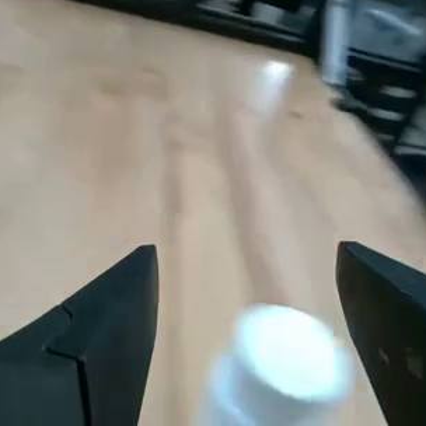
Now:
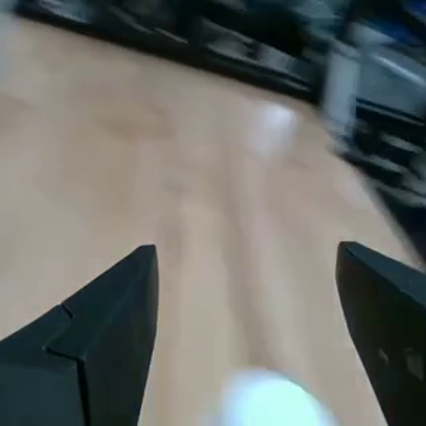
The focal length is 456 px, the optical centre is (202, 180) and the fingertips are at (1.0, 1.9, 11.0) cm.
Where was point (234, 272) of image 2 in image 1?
[237, 222]
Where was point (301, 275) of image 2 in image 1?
[306, 223]
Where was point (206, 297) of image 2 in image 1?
[210, 246]
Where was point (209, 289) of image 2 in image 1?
[212, 238]
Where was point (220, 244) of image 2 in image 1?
[221, 196]
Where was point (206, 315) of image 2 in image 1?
[211, 262]
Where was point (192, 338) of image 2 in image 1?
[199, 283]
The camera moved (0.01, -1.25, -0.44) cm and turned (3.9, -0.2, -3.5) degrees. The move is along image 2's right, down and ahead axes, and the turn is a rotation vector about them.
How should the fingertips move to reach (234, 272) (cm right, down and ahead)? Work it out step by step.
Match in image 1: (237, 222)
Lens distortion: small
With the camera's turn undone = (237, 222) rotated by (-3.9, 0.2, 3.5) degrees = (235, 256)
Shift in y = 256 - 272 = -16 px
Pixels from centre = 256 - 180 = 76 px
Depth = (focal length * move down - pixels from centre * move ahead) / shift = (456 * (-1.25) - 76 * (-0.44)) / (-16) = (-570 - (-33.44)) / (-16) = -536.56 / (-16) = 33.5 cm
Right of the camera = (x - centre x) * depth / focal length = (234 - 202) * 33.5 / 456 = 2.4 cm
Down from the camera = (y - centre y) * depth / focal length = (272 - 180) * 33.5 / 456 = 6.8 cm
From the fingertips = (right, down, depth) - fingertips = (2.4, 6.8, 33.5) - (1.0, 1.9, 11.0) = (1.4, 4.9, 22.5) cm
Would closing now pinch that exact spot? no
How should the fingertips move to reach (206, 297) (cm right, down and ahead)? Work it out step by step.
Match in image 1: (210, 246)
Lens distortion: small, but the shift is too small to rely on once the turn is undone
Depth ≈ 30.4 cm
Right of the camera = (x - centre x) * depth / focal length = (206 - 202) * 30.4 / 456 = 0.3 cm
Down from the camera = (y - centre y) * depth / focal length = (297 - 180) * 30.4 / 456 = 7.8 cm
From the fingertips = (right, down, depth) - fingertips = (0.3, 7.8, 30.4) - (1.0, 1.9, 11.0) = (-0.7, 5.9, 19.4) cm
Would closing now pinch that exact spot? no
